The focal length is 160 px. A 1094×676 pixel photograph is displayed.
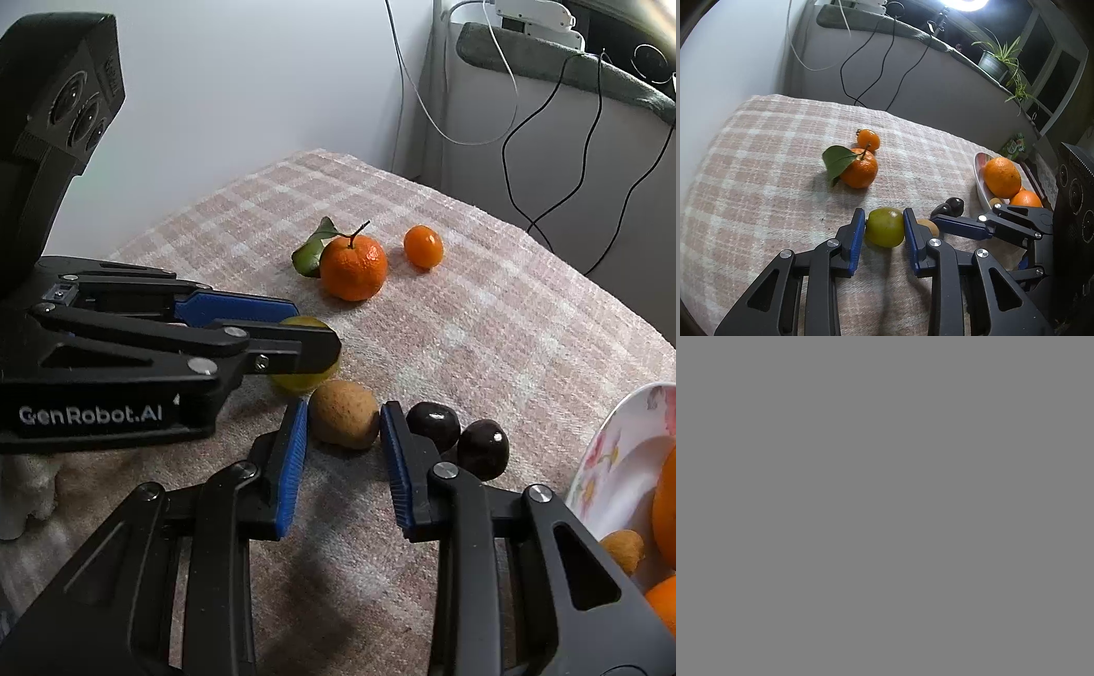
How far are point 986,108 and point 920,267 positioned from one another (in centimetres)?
77.2

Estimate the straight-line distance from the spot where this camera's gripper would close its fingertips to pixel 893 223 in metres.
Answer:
0.019

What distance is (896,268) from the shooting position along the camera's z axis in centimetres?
11.5

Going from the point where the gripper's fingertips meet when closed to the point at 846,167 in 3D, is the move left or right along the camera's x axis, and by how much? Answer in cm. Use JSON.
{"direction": "left", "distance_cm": 3.0}

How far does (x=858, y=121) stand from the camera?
0.733 ft

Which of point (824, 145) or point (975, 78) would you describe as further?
point (975, 78)

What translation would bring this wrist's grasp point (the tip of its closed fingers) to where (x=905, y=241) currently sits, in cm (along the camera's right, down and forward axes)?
(1.9, 2.9, 0.4)

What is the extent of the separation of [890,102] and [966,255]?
0.551 metres

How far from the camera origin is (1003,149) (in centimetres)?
83.4

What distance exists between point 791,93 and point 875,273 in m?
0.573

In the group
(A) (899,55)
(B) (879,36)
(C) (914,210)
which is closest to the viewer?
(C) (914,210)

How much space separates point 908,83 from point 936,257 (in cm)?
53.7

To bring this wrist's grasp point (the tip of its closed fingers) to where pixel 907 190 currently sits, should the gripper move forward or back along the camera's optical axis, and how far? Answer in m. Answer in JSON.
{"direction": "forward", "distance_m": 0.045}

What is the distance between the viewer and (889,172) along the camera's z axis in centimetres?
18.3

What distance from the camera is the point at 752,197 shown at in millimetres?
102

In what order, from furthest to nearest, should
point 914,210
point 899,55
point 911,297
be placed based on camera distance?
point 899,55
point 914,210
point 911,297

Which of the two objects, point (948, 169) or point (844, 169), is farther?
point (948, 169)

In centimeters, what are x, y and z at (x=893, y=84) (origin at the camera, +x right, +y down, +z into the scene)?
(3.1, -29.2, 47.4)

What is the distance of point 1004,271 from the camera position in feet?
0.160

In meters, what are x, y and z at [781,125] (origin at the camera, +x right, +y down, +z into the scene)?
(-0.130, -0.060, 0.165)

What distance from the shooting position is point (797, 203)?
0.119 metres

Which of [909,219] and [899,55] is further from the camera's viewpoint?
[899,55]

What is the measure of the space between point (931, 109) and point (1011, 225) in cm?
56.3

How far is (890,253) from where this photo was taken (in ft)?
0.404

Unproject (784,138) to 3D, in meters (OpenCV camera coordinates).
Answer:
(-0.114, -0.038, 0.154)

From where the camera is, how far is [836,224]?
12.2 cm

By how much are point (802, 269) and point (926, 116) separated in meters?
0.644
